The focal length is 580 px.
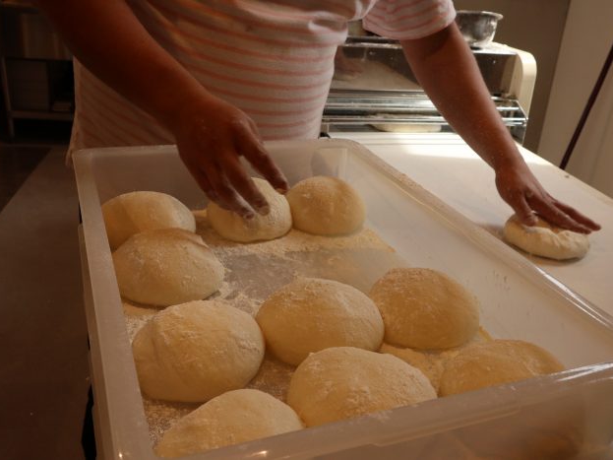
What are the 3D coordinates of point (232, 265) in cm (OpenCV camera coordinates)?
(-12, 6, 98)

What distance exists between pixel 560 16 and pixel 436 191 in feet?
6.72

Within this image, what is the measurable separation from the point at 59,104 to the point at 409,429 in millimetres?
3776

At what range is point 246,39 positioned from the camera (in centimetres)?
108

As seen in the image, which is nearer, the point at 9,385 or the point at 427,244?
the point at 427,244

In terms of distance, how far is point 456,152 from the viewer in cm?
184

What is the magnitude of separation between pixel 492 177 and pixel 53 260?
189cm

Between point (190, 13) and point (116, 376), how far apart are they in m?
0.74

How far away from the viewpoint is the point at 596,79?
288 centimetres

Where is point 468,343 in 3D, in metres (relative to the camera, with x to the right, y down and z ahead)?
(0.23, 0.16, 0.83)

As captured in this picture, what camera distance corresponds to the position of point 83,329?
2.11 m

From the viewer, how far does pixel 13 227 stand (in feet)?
9.15

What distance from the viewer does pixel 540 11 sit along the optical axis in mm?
3008

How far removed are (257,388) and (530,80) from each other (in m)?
1.70

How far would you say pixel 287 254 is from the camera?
3.39ft

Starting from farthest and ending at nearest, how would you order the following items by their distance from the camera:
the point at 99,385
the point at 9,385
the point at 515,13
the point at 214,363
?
the point at 515,13 > the point at 9,385 > the point at 214,363 > the point at 99,385

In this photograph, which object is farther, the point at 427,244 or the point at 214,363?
the point at 427,244

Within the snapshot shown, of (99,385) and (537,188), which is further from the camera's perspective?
(537,188)

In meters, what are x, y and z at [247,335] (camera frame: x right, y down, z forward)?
(-0.07, 0.13, 0.74)

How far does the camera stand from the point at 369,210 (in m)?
1.18

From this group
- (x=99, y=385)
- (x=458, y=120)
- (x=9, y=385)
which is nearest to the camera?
(x=99, y=385)

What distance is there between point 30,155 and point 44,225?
0.97 metres

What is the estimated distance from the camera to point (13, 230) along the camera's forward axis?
2.75 metres
